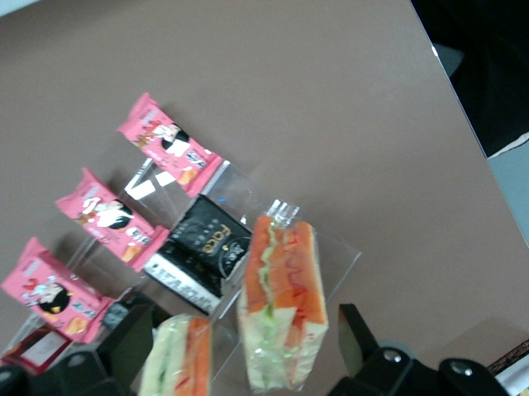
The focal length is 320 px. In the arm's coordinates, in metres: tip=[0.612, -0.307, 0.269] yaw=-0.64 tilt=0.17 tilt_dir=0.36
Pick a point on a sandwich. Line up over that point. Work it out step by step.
Sandwich: at (283, 322)
Spot straight below the gripper: (246, 283)
Offset right in the image: about 0.020 m
Offset up in the image: about -0.017 m
Image right, in the arm's axes = (cos(yaw), sin(yaw)) = (cos(-0.64), sin(-0.64)) = (0.802, -0.597)
Image up, in the arm's axes = (-sin(yaw), cos(yaw)) = (0.597, 0.802)
Move = offset right * image right + offset up * image up = 0.020 * (0.802, -0.597) + (-0.017) * (0.597, 0.802) = (0.006, -0.026) m
Target = tip + move = (0.612, -0.307) + (0.006, -0.026) = (0.618, -0.333) m
Length of the move = sqrt(0.006^2 + (-0.026)^2) = 0.027 m
Lined up already (within 0.02 m)? 0.027 >= 0.02, so no
